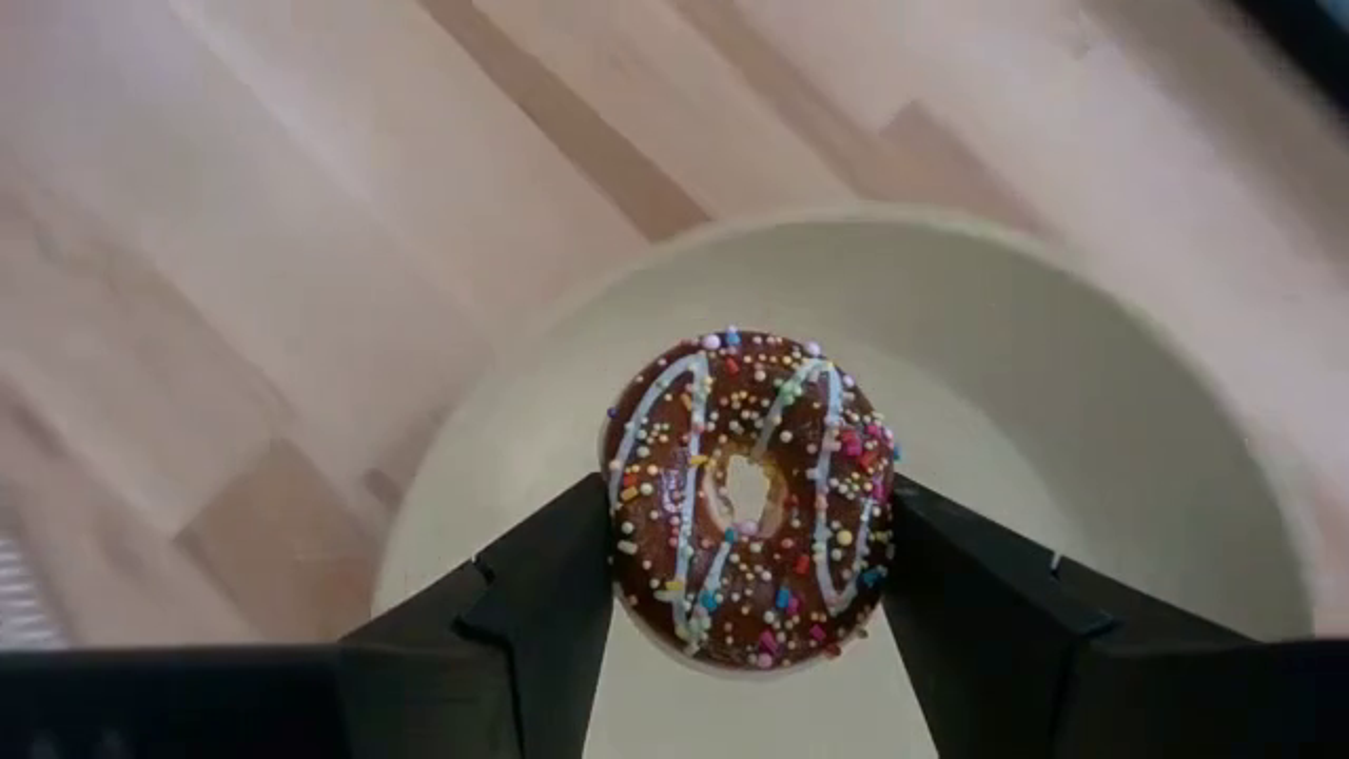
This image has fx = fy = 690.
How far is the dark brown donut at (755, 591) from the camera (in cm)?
8.9
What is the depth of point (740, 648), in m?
0.08
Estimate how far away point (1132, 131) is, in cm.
15.1
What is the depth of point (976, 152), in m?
0.15
